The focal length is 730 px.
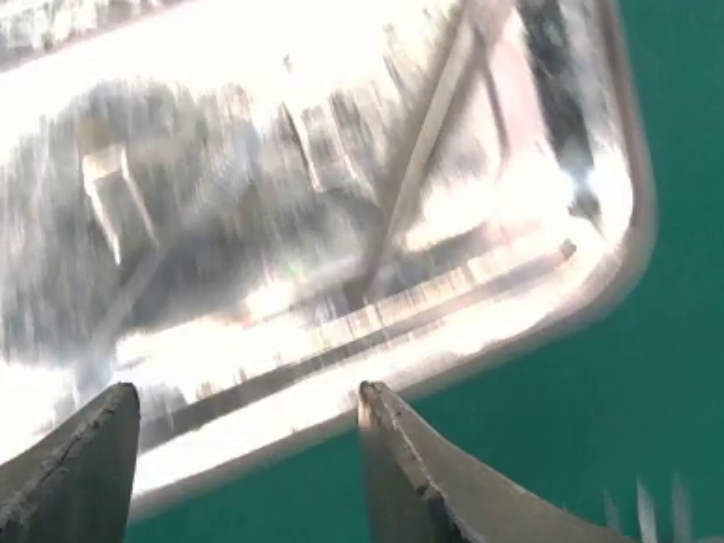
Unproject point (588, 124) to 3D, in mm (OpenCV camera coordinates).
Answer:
(72, -47, 240)

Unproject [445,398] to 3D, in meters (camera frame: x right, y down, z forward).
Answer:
(0.027, 0.043, 0.248)

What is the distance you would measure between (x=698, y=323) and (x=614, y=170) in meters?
0.07

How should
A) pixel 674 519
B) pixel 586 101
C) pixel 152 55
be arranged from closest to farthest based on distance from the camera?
pixel 152 55 → pixel 586 101 → pixel 674 519

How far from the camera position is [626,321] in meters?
0.26

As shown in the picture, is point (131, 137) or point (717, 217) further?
point (717, 217)

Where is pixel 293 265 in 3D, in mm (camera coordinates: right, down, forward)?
(-21, -2, 220)

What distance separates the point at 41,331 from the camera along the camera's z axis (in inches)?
7.89

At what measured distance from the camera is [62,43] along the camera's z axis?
0.19m

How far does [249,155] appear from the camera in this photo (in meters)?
0.21

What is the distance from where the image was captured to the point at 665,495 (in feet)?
0.95

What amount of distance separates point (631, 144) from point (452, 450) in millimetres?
172

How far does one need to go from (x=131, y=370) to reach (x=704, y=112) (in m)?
0.20

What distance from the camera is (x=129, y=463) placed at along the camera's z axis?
13.0cm

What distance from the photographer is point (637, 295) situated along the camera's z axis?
0.858 ft

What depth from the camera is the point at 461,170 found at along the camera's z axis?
0.23 meters

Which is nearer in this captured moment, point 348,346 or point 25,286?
point 25,286

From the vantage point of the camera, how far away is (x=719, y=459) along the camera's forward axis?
29.2 centimetres

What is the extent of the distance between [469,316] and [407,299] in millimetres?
23

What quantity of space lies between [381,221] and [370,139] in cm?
2.5

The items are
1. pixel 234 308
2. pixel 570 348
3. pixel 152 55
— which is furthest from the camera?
pixel 570 348

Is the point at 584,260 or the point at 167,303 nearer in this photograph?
the point at 167,303

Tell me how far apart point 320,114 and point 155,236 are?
0.194 feet
